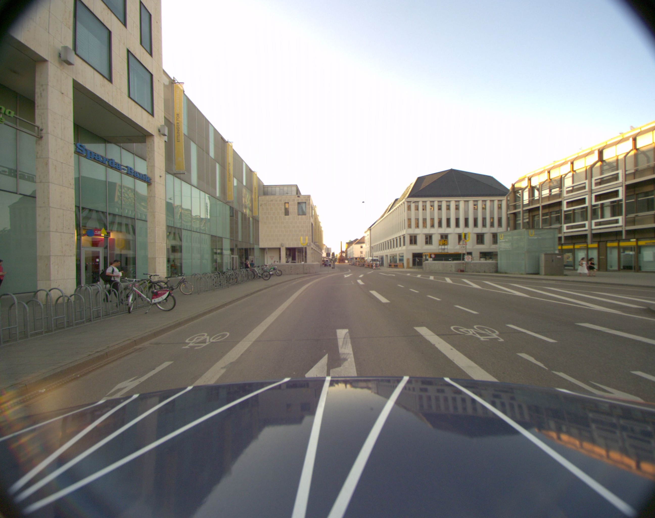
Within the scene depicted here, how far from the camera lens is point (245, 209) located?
3679cm

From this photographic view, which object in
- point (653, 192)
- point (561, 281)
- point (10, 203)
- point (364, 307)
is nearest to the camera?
point (364, 307)

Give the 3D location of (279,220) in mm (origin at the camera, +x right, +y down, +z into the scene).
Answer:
(-9274, -7681, 43621)

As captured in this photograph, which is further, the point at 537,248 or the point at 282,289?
the point at 537,248

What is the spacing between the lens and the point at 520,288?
1120 centimetres

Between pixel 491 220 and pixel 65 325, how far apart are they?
53.7m

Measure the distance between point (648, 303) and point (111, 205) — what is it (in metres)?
25.6

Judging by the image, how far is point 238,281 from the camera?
1475 cm

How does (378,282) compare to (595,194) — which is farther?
(595,194)

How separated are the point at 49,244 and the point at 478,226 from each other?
172 ft

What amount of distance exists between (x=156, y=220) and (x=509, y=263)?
2925cm

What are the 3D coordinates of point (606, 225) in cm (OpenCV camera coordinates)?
(2637, -337, 2182)

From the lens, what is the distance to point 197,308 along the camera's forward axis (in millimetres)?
7957

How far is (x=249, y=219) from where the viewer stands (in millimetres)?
43737

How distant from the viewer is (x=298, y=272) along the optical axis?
26281 mm

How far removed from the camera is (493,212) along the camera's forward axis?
43289mm

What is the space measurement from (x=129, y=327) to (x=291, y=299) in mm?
5336

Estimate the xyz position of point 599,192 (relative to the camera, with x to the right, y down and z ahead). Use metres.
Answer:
(27.19, -6.95, 23.11)

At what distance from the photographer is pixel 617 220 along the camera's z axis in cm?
2091

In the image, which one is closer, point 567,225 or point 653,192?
point 653,192

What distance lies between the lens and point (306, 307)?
8133 mm

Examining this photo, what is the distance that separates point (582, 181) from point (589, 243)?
23.1 feet

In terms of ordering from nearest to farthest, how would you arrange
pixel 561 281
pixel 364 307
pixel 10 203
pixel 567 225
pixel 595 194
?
pixel 364 307, pixel 10 203, pixel 561 281, pixel 595 194, pixel 567 225
